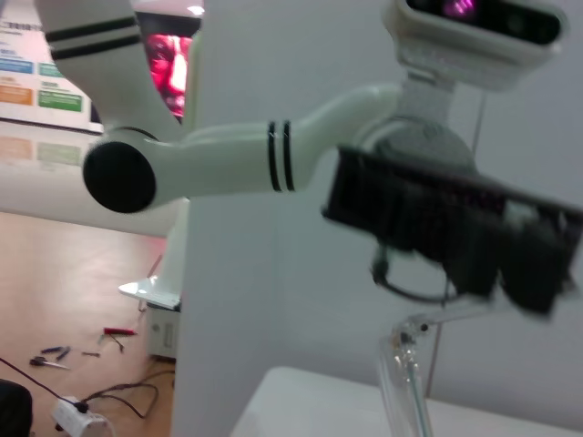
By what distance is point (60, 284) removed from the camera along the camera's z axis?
288.1 centimetres

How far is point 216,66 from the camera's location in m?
0.784

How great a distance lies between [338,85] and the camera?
745mm

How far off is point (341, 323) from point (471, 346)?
182 mm

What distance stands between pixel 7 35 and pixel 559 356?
5.326 m

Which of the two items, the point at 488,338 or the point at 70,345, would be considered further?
the point at 70,345

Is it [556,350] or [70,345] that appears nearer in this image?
[556,350]

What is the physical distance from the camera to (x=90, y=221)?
157.51 inches

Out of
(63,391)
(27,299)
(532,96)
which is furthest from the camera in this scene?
(27,299)

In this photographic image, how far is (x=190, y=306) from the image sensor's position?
2.821 feet

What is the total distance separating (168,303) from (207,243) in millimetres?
1607

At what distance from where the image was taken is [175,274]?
7.851 ft

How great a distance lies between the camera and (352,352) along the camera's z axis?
803 millimetres

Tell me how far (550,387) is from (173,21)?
11.025 feet

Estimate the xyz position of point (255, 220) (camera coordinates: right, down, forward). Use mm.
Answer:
(-62, 0, 811)

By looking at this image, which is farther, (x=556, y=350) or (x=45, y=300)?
(x=45, y=300)

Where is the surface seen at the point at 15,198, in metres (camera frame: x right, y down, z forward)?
(-2.057, -0.167, 4.067)

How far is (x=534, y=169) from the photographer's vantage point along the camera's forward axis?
0.689 metres

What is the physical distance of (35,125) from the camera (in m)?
5.110

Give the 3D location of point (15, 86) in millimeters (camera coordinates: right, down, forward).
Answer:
(-2495, -1196, 4934)

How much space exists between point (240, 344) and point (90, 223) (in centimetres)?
343.9

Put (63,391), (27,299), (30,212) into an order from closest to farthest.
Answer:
(63,391) < (27,299) < (30,212)

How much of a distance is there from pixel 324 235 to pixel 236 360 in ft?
0.810
